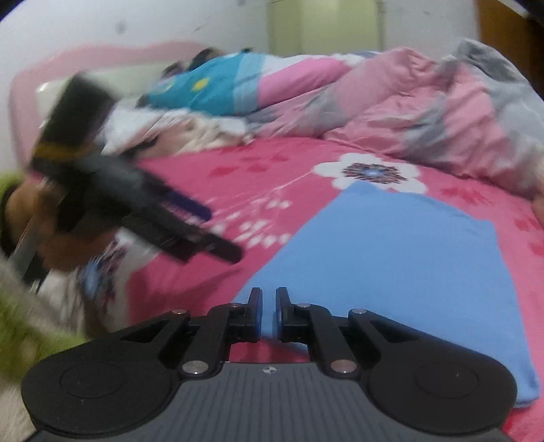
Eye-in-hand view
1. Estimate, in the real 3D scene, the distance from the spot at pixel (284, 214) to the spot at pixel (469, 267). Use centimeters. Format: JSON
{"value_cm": 23.0}
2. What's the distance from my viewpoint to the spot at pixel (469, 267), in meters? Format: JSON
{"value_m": 0.199}
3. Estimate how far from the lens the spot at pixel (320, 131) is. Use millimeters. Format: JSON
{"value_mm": 736}
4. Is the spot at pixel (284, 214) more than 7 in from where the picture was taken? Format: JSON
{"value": true}
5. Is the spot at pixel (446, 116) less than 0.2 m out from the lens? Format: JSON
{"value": false}
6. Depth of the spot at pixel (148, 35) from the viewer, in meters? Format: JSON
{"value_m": 1.042}
